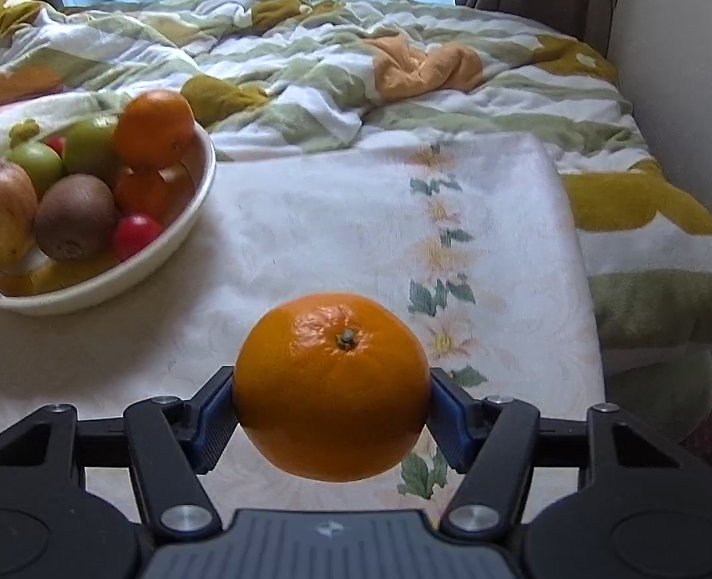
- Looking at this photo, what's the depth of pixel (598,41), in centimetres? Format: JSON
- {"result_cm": 107.0}
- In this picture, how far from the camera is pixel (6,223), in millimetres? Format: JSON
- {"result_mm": 220}
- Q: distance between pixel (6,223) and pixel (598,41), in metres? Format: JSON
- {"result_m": 1.352}
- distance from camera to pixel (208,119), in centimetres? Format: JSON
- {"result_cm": 67.8}
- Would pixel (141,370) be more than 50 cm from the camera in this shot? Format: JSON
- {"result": false}
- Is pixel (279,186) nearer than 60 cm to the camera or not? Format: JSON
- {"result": true}
